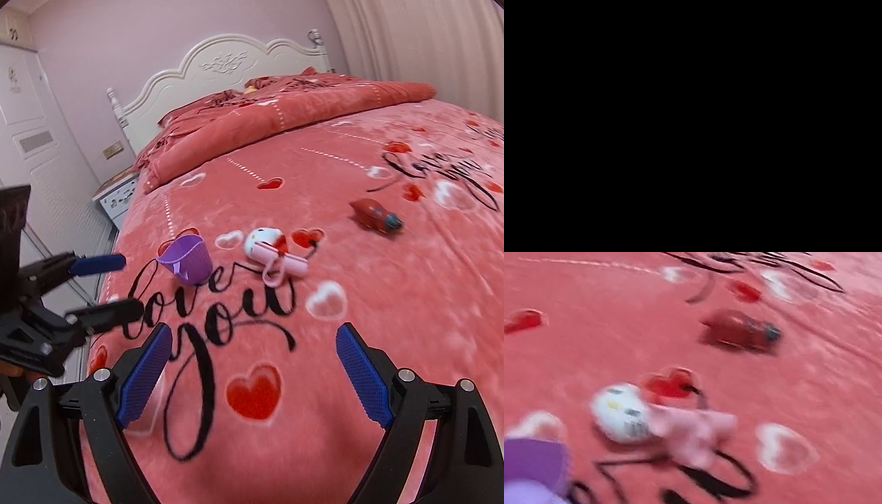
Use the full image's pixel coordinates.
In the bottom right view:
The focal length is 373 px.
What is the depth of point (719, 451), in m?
0.290
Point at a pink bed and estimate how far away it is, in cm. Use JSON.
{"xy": [821, 395], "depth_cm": 34.8}
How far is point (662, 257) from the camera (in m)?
0.552
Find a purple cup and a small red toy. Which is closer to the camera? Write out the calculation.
Purple cup: pixel (517, 488), depth ≈ 23.1 cm
Small red toy: pixel (739, 328), depth ≈ 37.3 cm
Comparison: 23.1 < 37.3
Answer: purple cup
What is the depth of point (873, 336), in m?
0.447
